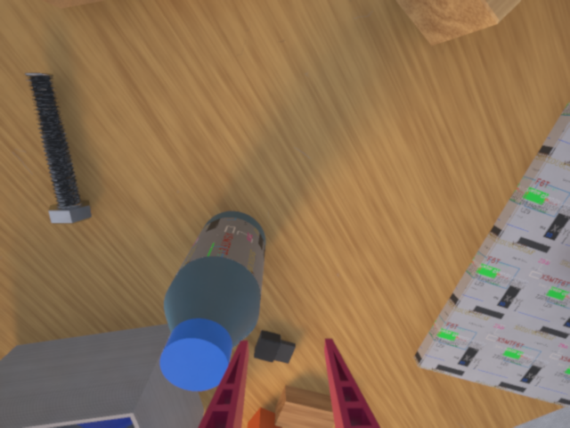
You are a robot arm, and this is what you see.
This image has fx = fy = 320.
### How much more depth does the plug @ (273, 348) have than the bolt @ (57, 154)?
67 millimeters

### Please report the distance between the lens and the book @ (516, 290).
270 millimeters

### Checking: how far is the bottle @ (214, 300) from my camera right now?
157 millimeters

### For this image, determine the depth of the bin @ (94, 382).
237 millimeters

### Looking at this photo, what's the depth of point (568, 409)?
1566 millimeters

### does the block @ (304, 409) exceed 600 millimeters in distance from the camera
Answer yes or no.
no

